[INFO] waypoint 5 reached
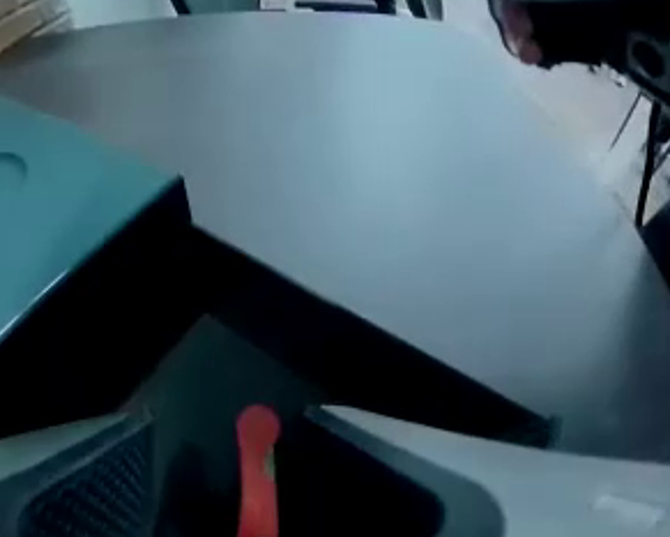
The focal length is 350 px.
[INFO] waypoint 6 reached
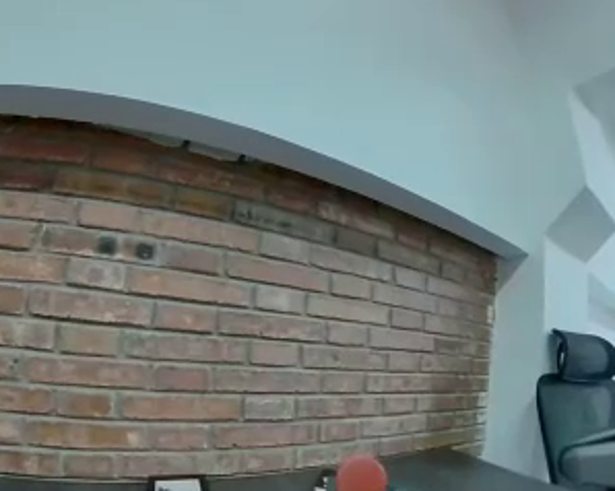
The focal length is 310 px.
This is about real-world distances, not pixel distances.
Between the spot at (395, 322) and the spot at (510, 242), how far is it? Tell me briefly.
Estimated: 462 millimeters.
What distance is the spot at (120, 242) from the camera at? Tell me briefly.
The spot at (120, 242) sits about 562 millimeters away.
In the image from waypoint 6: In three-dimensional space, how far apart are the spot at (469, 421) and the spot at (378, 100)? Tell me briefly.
Somewhere around 973 millimeters.
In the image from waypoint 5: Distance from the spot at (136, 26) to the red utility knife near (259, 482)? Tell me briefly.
I'd say 633 millimeters.
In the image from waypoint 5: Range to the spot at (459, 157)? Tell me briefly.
280 millimeters from the camera.
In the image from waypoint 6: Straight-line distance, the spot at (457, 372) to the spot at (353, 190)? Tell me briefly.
Close to 618 millimeters.
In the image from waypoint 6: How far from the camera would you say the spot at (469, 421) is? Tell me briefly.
It's about 801 millimeters away.
